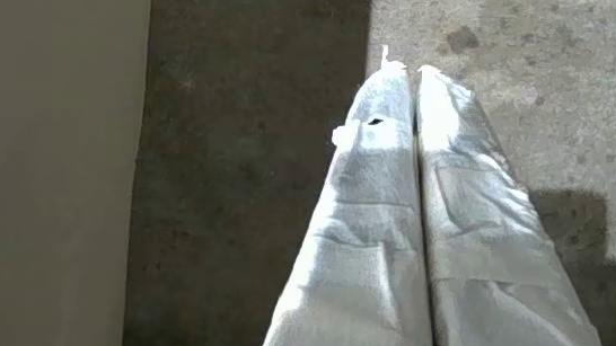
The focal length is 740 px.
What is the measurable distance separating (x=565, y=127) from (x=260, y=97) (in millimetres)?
235

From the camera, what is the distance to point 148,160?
0.565 m

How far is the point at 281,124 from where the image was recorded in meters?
0.560

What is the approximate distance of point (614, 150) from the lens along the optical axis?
553mm

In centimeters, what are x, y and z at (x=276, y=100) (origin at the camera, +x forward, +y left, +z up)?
(55.8, 2.3, 5.5)

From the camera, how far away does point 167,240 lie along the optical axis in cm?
57.4

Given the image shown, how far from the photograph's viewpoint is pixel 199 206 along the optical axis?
570 mm

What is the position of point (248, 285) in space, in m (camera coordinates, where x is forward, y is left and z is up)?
(0.577, 0.045, -0.087)

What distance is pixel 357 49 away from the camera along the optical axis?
21.67 inches

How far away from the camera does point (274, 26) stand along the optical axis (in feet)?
1.806

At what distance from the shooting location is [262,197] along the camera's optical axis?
0.567 m

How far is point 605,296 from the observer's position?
1.863 feet

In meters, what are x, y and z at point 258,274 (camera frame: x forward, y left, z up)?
(0.576, 0.038, -0.078)
